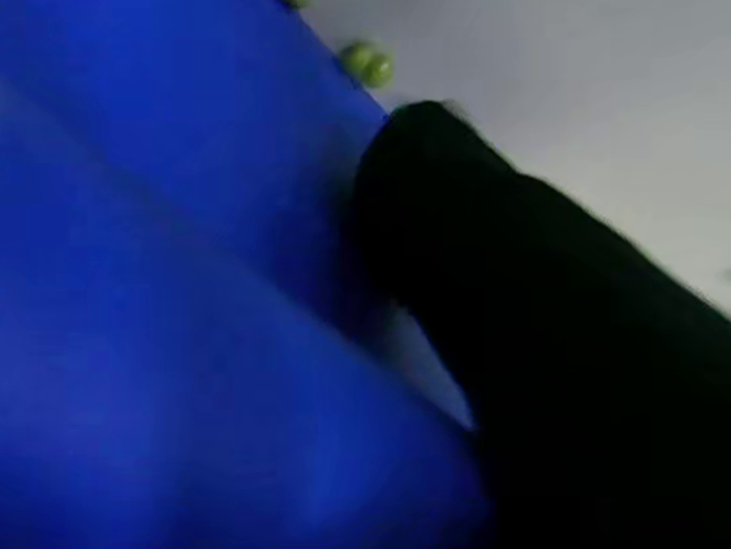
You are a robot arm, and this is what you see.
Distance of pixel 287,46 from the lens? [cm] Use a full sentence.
The camera is separated from pixel 287,46 by 10.7 cm.
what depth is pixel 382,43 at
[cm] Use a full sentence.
Seen from the camera, pixel 382,43 lies at a depth of 12.8 cm.
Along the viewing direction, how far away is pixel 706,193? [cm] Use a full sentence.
Pixel 706,193 lies at roughly 16.1 cm from the camera.
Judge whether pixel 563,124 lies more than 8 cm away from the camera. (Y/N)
Y
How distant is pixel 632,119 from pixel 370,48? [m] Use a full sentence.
Pixel 632,119 lies at a distance from pixel 370,48 of about 0.049 m.
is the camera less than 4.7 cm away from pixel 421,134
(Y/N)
N
